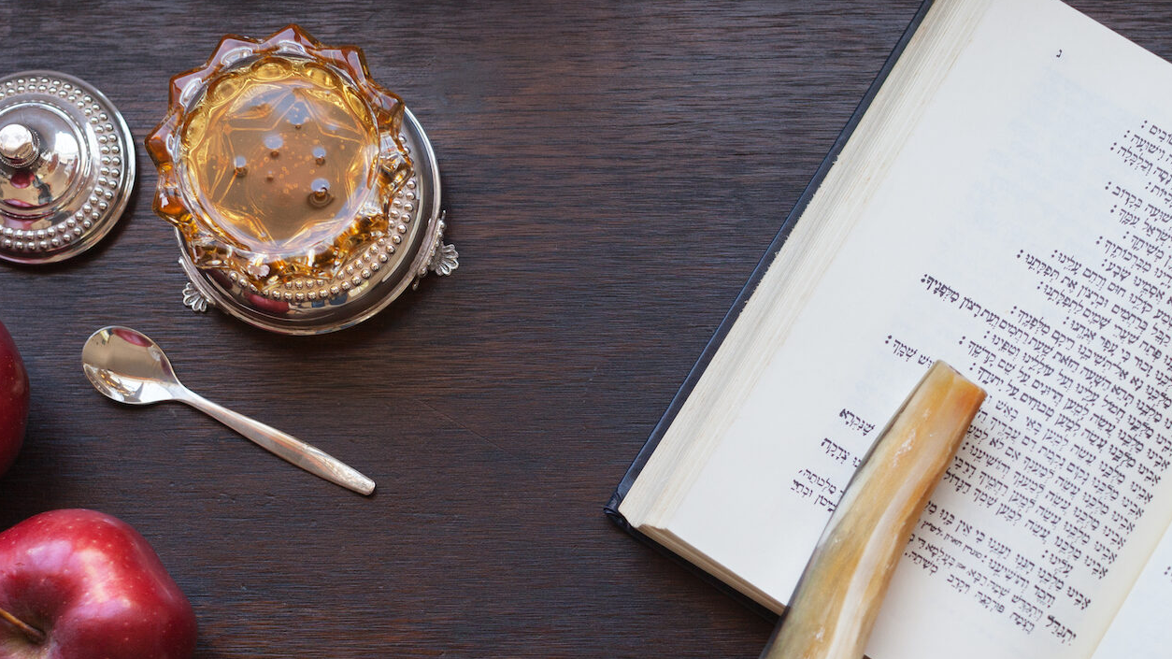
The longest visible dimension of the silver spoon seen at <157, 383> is 9.9 cm.
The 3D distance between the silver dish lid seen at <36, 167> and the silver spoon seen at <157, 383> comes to 7.5 cm.
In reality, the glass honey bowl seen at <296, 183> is 8.5 cm wide.
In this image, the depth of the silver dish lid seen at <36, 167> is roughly 43.1 cm.
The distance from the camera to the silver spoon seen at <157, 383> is 43.1 cm.
